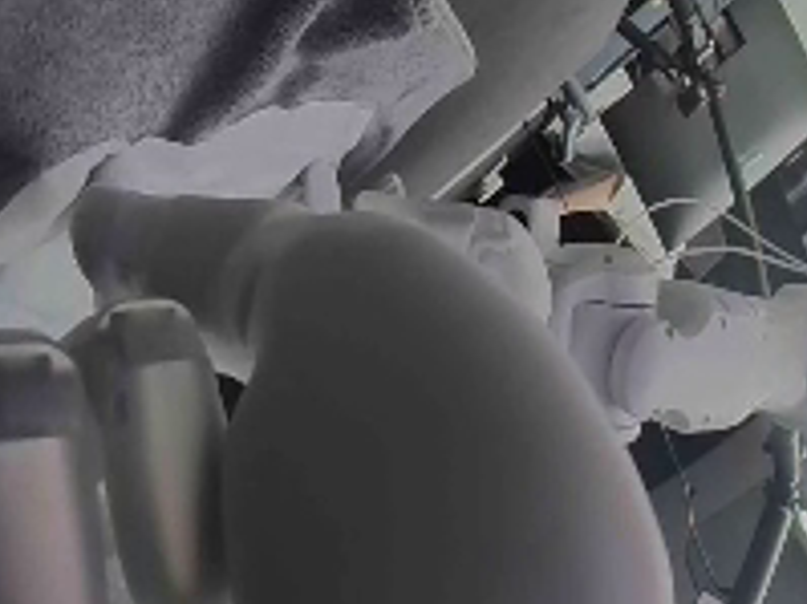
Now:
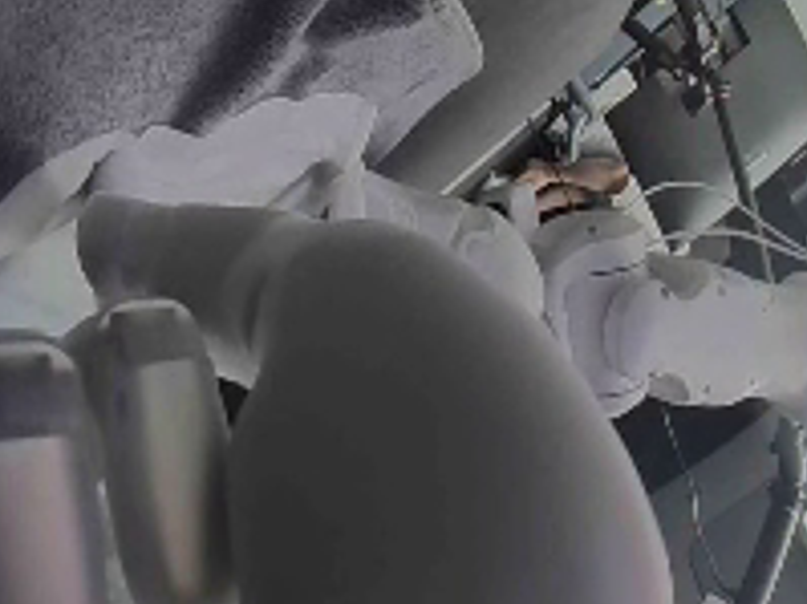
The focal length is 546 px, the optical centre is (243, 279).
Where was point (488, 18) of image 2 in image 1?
[480, 24]
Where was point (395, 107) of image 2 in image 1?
[388, 112]
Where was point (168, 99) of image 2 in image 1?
[163, 110]
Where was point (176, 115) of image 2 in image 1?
[171, 126]
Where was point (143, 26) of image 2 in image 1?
[138, 43]
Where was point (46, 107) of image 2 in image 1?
[43, 120]
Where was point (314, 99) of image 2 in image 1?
[307, 107]
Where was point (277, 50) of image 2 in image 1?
[269, 63]
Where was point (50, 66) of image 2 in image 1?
[47, 84]
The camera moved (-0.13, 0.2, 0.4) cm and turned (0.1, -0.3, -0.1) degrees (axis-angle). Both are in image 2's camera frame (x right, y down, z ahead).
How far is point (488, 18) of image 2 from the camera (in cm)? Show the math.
Same point in image 1: (480, 24)
Lens distortion: too large to triangulate
Depth by eye ~ 24.0 cm
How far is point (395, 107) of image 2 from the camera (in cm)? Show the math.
Same point in image 1: (388, 112)
Lens distortion: too large to triangulate
Depth by eye ~ 26.4 cm
